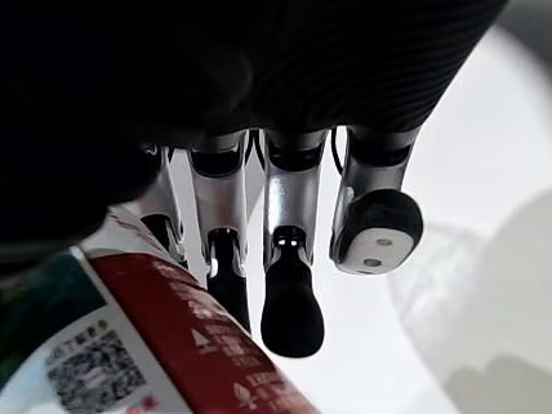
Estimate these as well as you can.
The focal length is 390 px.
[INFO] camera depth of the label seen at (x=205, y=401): 65 millimetres
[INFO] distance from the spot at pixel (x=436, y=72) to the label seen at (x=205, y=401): 70 millimetres
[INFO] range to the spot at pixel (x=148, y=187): 65 millimetres
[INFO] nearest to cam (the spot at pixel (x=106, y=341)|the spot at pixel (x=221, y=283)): the spot at pixel (x=106, y=341)
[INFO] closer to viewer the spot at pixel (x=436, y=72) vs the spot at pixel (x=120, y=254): the spot at pixel (x=436, y=72)
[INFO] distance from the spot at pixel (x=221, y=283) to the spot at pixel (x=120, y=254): 44 millimetres
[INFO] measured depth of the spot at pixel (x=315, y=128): 83 millimetres
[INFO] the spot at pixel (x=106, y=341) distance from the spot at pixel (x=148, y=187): 34 millimetres
